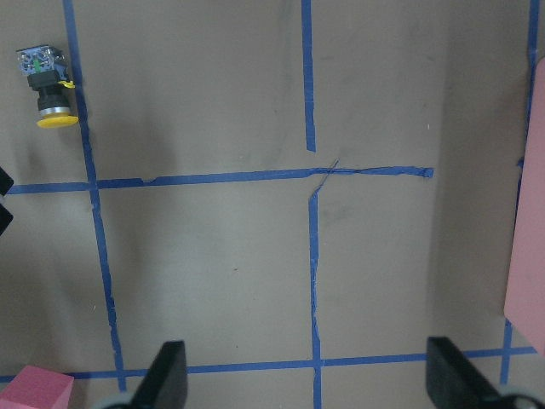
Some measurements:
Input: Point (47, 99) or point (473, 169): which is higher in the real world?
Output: Point (47, 99).
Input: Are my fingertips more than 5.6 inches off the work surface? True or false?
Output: True.
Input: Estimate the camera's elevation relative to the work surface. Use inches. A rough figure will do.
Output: 17 inches.
